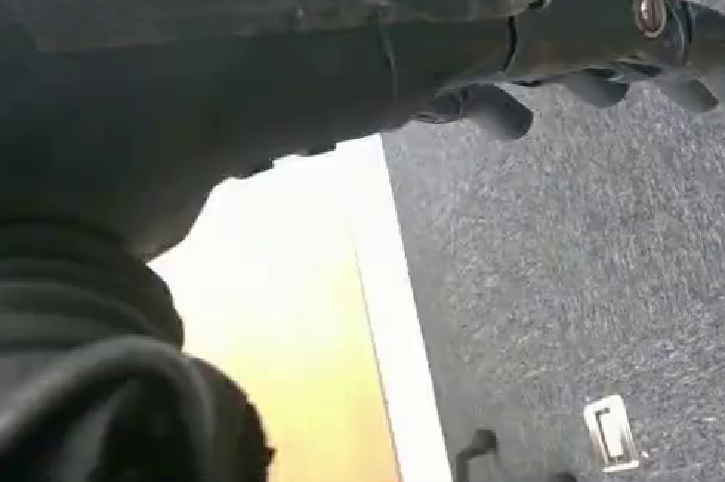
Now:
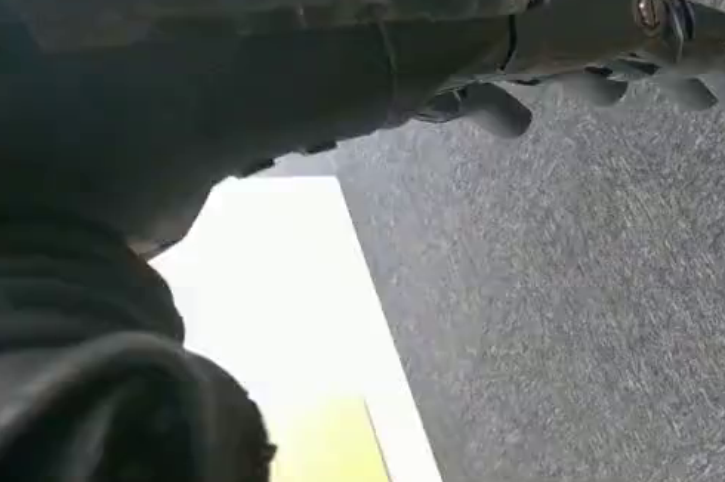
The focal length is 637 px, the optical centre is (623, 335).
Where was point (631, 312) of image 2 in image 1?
[630, 186]
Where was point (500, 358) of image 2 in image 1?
[491, 200]
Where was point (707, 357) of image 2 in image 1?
[696, 249]
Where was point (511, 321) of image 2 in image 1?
[507, 165]
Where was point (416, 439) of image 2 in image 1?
[394, 260]
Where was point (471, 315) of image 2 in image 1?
[467, 148]
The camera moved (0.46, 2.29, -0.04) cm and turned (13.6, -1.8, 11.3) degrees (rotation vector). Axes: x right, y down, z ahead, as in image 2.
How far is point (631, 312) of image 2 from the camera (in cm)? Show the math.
In image 1: (630, 186)
Lens distortion: small
With the camera's turn undone = (630, 186) rotated by (-13.6, 1.8, -11.3) degrees = (636, 338)
Shift in y = 338 - 312 = 26 px
Pixels from centre = 338 - 335 = 3 px
Depth = (focal length * move down - pixels from centre * move ahead) / shift = (637 * 2.29 - 3 * (-0.04)) / 26 = (1458.73 - (-0.12)) / 26 = 1458.85 / 26 = 56.1 cm
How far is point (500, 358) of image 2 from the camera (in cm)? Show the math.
In image 1: (491, 200)
Lens distortion: small
With the camera's turn undone = (491, 200) rotated by (-13.6, 1.8, -11.3) degrees = (505, 378)
Shift in y = 378 - 358 = 20 px
Pixels from centre = 378 - 335 = 43 px
Depth = (focal length * move down - pixels from centre * move ahead) / shift = (637 * 2.29 - 43 * (-0.04)) / 20 = (1458.73 - (-1.72)) / 20 = 1460.45 / 20 = 73.0 cm
